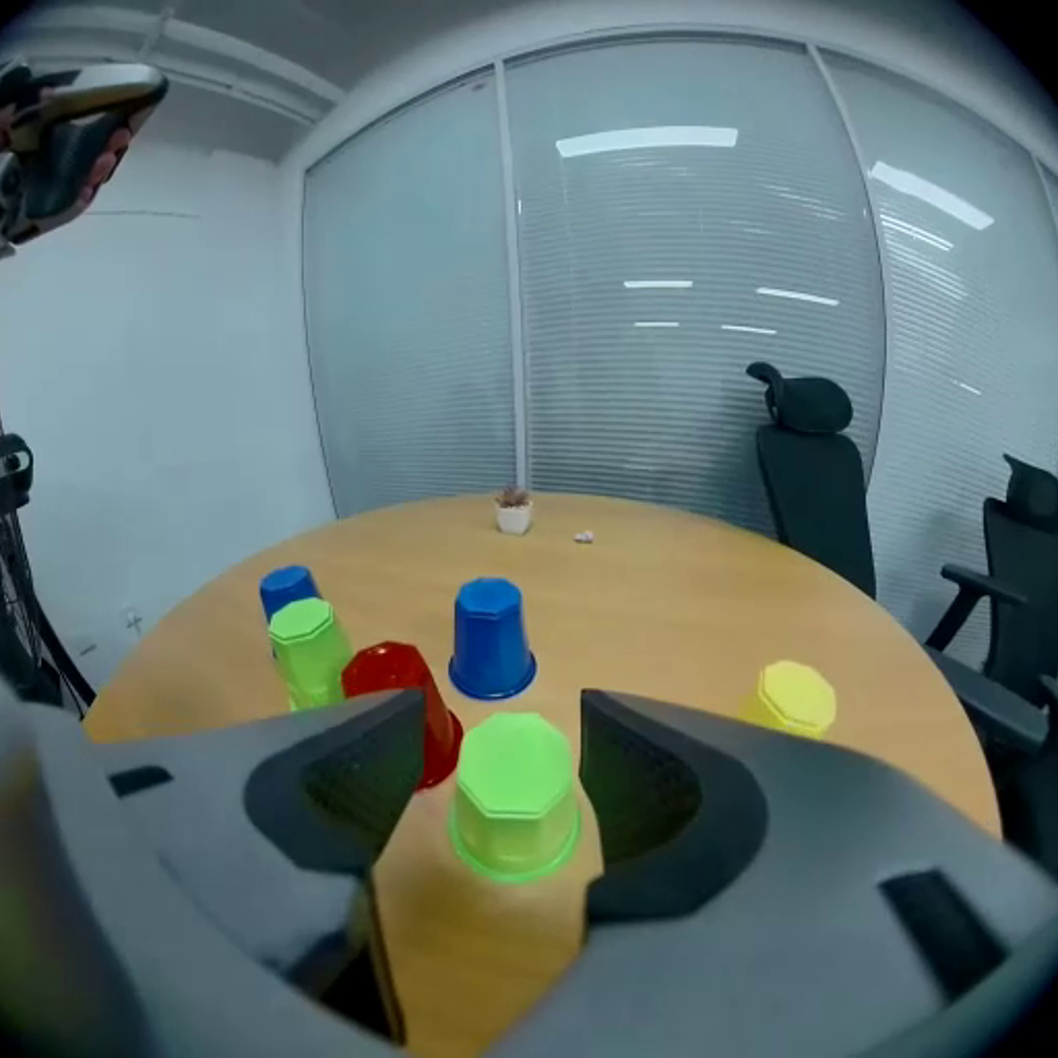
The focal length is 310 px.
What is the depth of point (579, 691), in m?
0.224
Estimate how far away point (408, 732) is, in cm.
9.2
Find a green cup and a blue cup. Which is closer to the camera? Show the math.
Green cup: at (513, 796), depth ≈ 9.2 cm
Blue cup: at (492, 637), depth ≈ 20.9 cm
Depths: 9.2 < 20.9
Answer: green cup
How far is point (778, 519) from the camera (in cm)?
44.5
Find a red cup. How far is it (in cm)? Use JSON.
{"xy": [389, 666], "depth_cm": 15.6}
